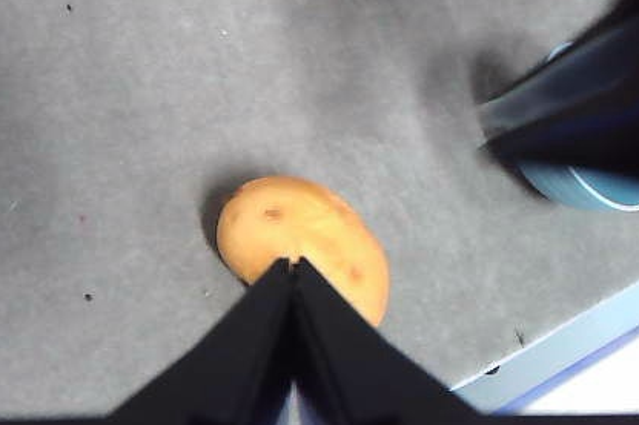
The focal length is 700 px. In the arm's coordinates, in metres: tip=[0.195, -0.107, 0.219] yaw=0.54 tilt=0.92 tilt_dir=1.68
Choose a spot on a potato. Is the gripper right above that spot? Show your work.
Potato: pixel (277, 217)
Going straight down, the gripper lands at: (51, 407)
Error right in the image ≈ 0.085 m
Error up in the image ≈ 0.083 m
Image right, in the arm's axes = (cos(yaw), sin(yaw)) = (cos(0.54), sin(0.54)) = (0.858, 0.514)
Image up, in the arm's axes = (-sin(yaw), cos(yaw)) = (-0.514, 0.858)
Move = error right · image right + error up · image up = 0.085 · (0.858, 0.514) + 0.083 · (-0.514, 0.858) = (0.030, 0.115) m
Goal = tip + move = (0.195, -0.107) + (0.030, 0.115) = (0.225, 0.008) m
Length of the move = √(0.030² + 0.115²) = 0.119 m
Lined up (within 0.02 m)? 0.119 ≥ 0.02, so no
